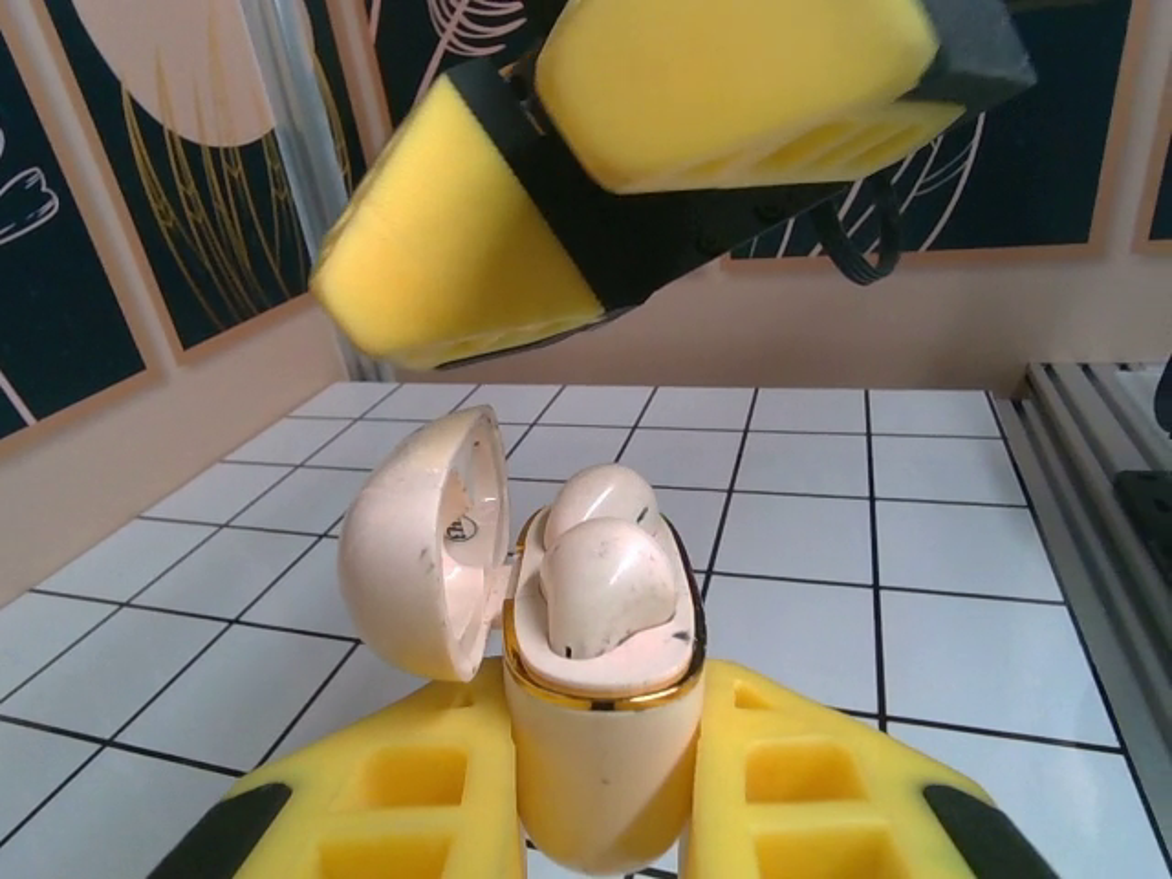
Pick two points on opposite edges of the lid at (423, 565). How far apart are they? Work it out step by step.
True span ≈ 2.9 cm
Endpoints: (423, 427), (423, 676)
Apparent span = 676 - 427 = 249 px
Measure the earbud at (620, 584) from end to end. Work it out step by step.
True span ≈ 1.3 cm
Endpoints: (545, 594), (674, 577)
Apparent span = √((674 - 545)² + (594 - 577)²) = 130 px
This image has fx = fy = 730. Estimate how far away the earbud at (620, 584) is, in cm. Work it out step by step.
Depth = focal length × true span / apparent span = 730 × 1.3 / 130 = 7.3 cm
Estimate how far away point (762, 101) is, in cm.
7.3
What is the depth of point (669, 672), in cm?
6.9
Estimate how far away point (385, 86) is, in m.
0.752
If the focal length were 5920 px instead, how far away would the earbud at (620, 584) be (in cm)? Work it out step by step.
Depth = focal length × true span / apparent span = 5920 × 1.3 / 130 = 59.2 cm
